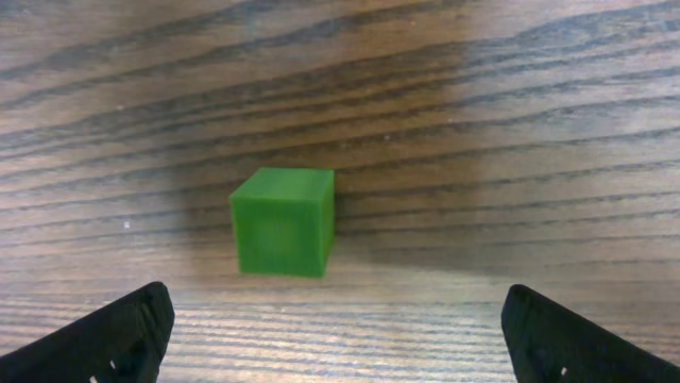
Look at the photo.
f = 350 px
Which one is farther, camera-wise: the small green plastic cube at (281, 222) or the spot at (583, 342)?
Looks like the small green plastic cube at (281, 222).
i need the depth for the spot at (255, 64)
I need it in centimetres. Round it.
The depth is 11 cm.
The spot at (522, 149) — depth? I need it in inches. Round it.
4 in or so.
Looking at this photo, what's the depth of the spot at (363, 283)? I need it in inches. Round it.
I'd say 5 in.
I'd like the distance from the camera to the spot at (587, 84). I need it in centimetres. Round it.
Close to 10 cm.
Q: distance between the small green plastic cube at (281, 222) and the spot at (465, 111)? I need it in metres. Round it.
Roughly 0.06 m in a straight line.
